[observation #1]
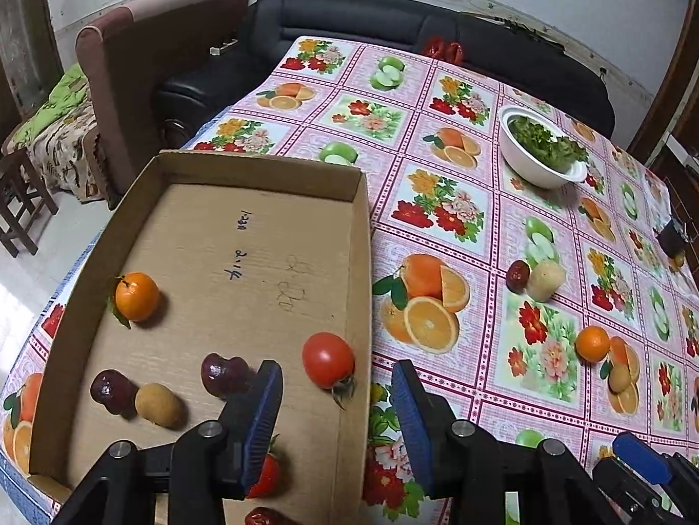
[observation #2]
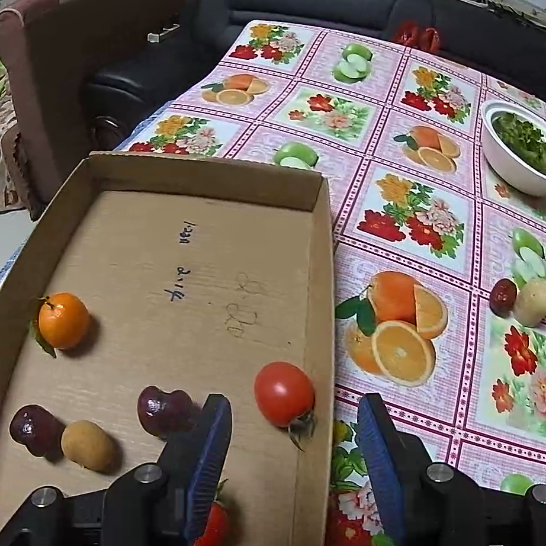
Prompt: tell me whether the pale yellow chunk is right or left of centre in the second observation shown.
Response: right

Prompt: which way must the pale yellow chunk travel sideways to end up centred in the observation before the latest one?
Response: left

